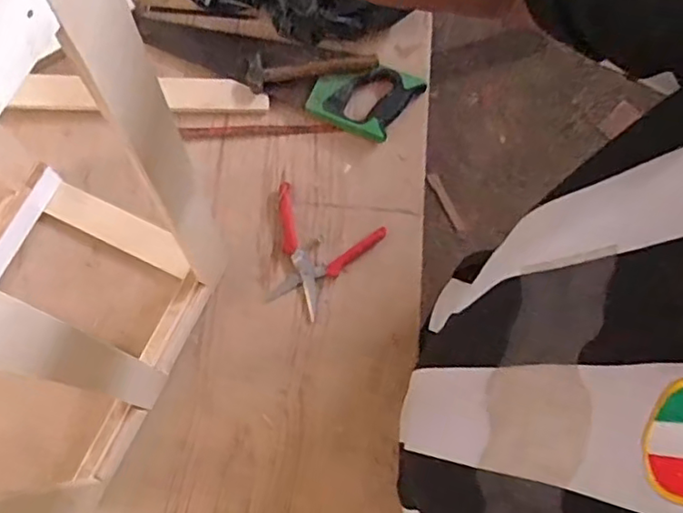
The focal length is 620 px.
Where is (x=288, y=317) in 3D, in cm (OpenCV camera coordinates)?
(-7.2, 8.3, 83.3)

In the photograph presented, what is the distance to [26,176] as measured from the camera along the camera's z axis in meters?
0.785

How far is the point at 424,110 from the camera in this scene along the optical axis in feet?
2.970

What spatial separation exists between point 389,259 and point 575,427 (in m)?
0.538

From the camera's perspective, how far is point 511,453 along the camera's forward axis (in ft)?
1.188

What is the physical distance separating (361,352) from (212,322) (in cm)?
20.6

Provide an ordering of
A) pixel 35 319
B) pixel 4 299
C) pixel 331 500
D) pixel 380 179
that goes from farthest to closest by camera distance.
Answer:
1. pixel 380 179
2. pixel 331 500
3. pixel 35 319
4. pixel 4 299

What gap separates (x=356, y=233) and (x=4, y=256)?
0.456 m

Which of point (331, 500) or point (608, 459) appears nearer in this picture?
point (608, 459)

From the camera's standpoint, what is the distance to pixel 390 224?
855 millimetres

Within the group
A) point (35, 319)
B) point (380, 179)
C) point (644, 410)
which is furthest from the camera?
point (380, 179)

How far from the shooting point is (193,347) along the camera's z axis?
0.826 meters

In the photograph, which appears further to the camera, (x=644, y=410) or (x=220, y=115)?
(x=220, y=115)

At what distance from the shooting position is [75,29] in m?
0.302

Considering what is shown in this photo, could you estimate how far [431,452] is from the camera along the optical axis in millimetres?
469

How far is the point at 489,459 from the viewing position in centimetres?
38.4

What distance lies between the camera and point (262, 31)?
36.77 inches

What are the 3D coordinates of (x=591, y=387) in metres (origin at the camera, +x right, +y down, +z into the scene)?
(0.126, 0.066, 0.317)

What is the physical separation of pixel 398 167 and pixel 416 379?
0.411 meters

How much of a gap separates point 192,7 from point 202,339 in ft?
1.624

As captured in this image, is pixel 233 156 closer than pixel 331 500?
No

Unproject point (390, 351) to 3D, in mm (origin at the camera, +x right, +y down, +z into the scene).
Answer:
(64, 126, 817)

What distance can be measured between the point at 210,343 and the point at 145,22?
0.504m
